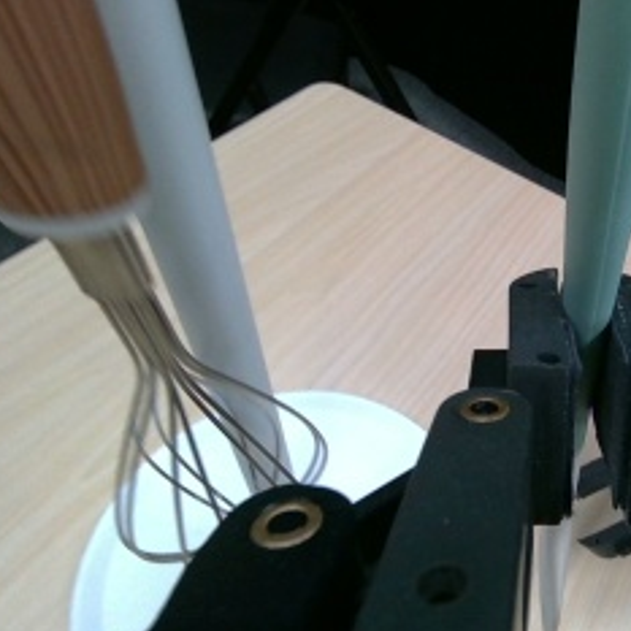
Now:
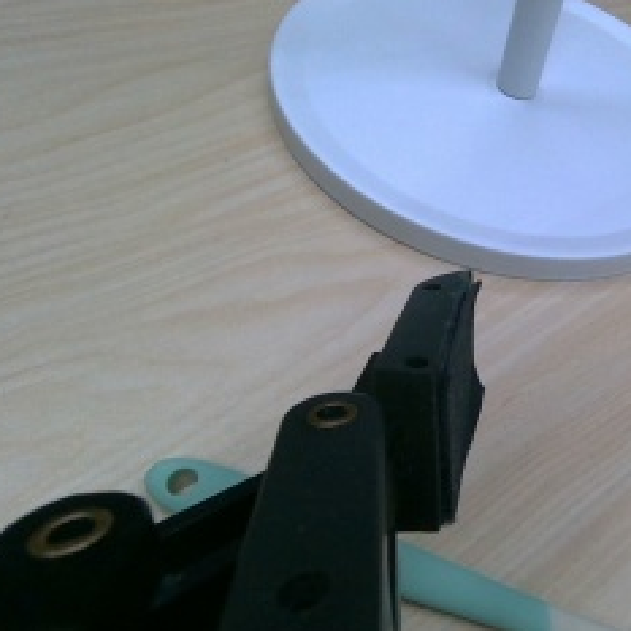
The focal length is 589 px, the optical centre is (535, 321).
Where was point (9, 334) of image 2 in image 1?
out of view
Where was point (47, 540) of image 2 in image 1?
on the gripper
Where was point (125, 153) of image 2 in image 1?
out of view
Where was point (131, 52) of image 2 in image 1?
out of view
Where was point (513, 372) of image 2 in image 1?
out of view
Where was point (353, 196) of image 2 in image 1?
out of view
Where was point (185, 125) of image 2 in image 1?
out of view
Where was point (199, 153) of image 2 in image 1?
out of view
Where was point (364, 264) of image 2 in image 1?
out of view
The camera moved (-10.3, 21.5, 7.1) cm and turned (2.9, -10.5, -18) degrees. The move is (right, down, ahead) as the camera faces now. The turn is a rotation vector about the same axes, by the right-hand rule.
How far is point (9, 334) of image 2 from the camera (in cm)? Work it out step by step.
In image 1: out of view, so can't triangulate
Depth ≈ 15.9 cm
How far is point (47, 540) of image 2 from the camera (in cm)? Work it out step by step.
In image 1: it moves with the camera, so can't triangulate
Depth ≈ 5.5 cm
